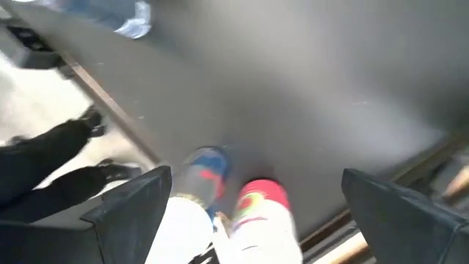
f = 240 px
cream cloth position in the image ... cream cloth not found
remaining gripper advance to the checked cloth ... not found
